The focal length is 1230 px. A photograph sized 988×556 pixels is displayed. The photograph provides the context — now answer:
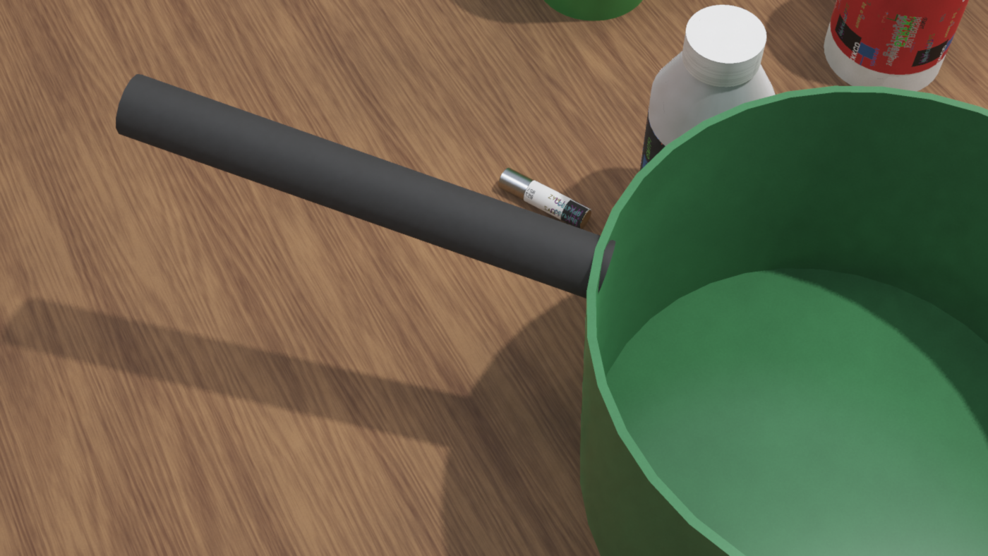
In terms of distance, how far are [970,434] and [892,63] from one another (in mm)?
184

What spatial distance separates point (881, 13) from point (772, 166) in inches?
5.13

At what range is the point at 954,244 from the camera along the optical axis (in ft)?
1.620

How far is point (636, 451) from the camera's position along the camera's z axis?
36.9 cm

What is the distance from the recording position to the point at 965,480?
482 millimetres

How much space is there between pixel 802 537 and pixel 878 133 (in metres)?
0.156

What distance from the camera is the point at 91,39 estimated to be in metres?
0.624

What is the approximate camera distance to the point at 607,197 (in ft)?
1.853

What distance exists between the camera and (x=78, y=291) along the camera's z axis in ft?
1.773

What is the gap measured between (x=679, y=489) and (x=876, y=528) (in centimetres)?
7.6

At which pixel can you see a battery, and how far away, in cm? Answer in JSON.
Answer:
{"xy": [544, 198], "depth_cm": 55.3}

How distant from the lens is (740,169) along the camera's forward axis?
472 mm

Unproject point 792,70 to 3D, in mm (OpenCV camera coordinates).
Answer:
(147, -102, 606)

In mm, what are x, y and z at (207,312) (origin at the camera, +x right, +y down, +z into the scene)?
(-124, 15, 534)

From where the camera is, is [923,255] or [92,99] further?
[92,99]

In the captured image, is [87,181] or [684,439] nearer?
[684,439]

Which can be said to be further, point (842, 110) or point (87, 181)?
point (87, 181)

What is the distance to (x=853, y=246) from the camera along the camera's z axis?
1.705 feet
